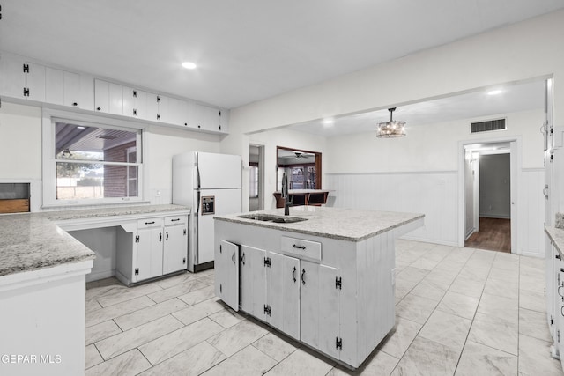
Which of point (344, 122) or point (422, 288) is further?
point (344, 122)

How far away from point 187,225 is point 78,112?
6.41 ft

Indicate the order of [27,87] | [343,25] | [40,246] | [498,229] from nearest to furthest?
[40,246]
[343,25]
[27,87]
[498,229]

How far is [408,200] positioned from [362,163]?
1.37 meters

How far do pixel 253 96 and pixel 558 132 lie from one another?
3.34m

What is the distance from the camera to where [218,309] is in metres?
2.74

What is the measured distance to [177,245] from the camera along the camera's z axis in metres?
3.77

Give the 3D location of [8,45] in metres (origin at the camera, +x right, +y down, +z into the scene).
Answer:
(-2.59, -1.35, 2.56)

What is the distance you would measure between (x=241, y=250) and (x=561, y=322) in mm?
2284

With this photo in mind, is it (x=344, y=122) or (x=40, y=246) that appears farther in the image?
(x=344, y=122)

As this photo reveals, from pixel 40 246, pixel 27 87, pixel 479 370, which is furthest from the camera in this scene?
pixel 27 87

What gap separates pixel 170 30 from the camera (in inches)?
91.4

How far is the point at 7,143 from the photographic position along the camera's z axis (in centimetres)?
296

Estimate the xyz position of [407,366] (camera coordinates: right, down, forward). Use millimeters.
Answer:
(874, 1245, 1888)

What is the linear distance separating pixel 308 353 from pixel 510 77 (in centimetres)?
276

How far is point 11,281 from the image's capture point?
964mm

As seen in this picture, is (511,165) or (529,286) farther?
(511,165)

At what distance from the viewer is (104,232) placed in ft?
12.1

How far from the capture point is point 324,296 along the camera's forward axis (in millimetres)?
1924

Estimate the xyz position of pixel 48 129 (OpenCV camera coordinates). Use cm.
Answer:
(-276, -70, 320)

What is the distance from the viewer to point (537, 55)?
2150mm

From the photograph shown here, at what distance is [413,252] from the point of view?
4.96 meters

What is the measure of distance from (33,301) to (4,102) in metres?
3.13
